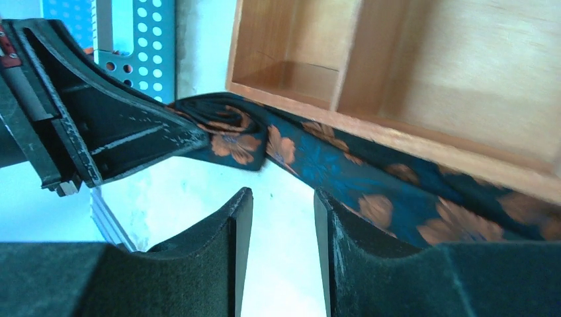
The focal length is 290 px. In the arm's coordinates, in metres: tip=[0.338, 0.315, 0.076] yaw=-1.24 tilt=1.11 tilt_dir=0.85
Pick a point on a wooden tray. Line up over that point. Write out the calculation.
Wooden tray: pixel (427, 75)
Where the gripper would land: (335, 186)
Error right in the picture ≈ 0.056 m
Error up in the picture ≈ 0.060 m
Picture right, in the arm's axes = (cos(yaw), sin(yaw)) = (cos(-1.24), sin(-1.24)) = (0.325, -0.946)
Picture up, in the arm's axes = (-sin(yaw), cos(yaw)) = (0.946, 0.325)
Move = error right * picture right + error up * picture up = 0.056 * (0.325, -0.946) + 0.060 * (0.946, 0.325) = (0.075, -0.033) m
Target = tip + move = (0.338, 0.315) + (0.075, -0.033) = (0.413, 0.282) m
Length of the move = sqrt(0.075^2 + (-0.033)^2) = 0.082 m
Lined up to begin with (within 0.02 m)? 0.082 >= 0.02, so no
